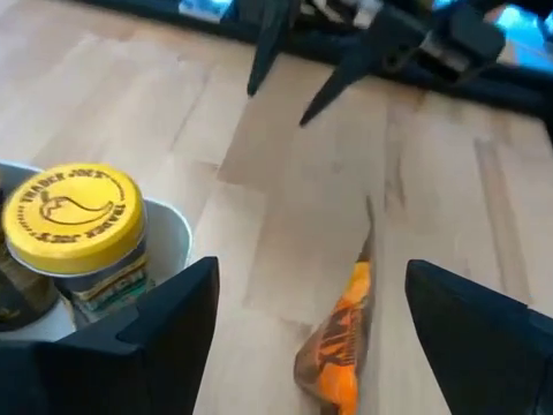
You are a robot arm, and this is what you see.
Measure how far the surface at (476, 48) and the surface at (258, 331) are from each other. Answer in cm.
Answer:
approx. 20.1 cm
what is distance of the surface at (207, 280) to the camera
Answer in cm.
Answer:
approx. 9.1 cm
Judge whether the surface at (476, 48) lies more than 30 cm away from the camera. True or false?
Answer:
false
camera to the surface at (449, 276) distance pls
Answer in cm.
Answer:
approx. 9.2 cm
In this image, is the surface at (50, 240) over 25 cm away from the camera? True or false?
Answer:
false
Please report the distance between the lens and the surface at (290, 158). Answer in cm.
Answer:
approx. 33.0 cm
